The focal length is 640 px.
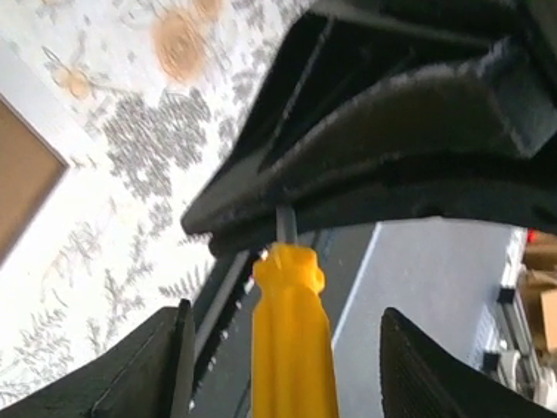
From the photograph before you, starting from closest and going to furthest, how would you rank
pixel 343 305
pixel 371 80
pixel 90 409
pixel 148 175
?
pixel 90 409 < pixel 371 80 < pixel 148 175 < pixel 343 305

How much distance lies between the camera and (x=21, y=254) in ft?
0.852

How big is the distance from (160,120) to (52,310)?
12.0 centimetres

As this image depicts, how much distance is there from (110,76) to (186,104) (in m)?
0.058

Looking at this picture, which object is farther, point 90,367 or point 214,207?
point 214,207

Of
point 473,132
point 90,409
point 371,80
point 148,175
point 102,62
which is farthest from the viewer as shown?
point 148,175

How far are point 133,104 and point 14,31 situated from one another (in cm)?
7.3

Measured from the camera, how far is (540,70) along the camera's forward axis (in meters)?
0.117

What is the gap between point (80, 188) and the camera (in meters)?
0.283

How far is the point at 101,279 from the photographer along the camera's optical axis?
1.065ft

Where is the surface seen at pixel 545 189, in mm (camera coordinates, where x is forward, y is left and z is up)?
(131, -56, 4)

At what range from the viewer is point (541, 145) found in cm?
12.3

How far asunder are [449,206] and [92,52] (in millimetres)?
222

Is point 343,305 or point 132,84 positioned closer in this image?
point 132,84

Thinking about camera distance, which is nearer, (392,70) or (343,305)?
(392,70)

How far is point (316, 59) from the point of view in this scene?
181 mm

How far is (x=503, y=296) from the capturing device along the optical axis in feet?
3.039

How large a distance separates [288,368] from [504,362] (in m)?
0.871

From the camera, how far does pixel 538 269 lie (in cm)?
313.3

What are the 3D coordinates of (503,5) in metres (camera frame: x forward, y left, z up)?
(0.112, -0.039, 0.036)

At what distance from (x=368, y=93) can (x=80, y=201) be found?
7.01 inches

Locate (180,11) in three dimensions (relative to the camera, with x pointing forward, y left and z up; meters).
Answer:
(0.369, 0.056, 0.113)

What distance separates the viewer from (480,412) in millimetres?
81
